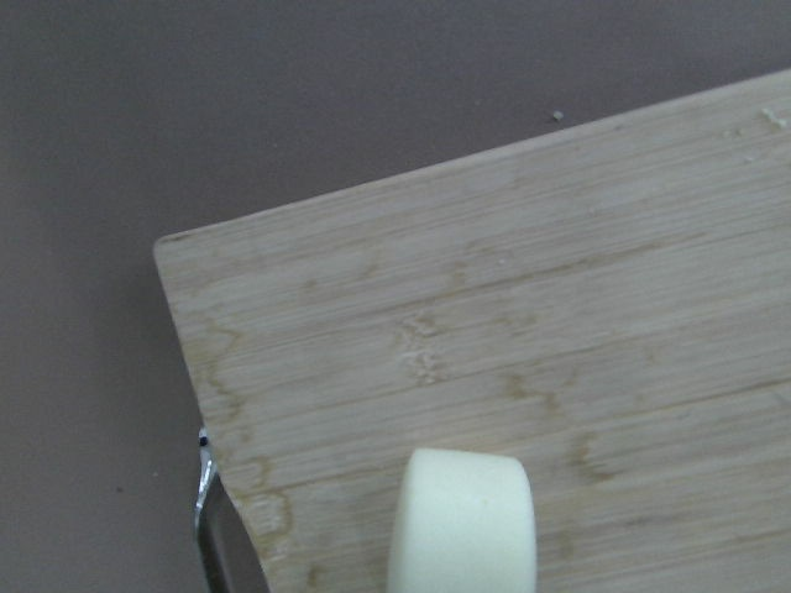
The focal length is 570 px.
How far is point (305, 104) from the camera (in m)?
0.181
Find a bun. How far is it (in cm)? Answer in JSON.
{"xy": [464, 518], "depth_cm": 13.9}
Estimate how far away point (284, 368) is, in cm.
17.0
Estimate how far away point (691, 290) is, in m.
0.159
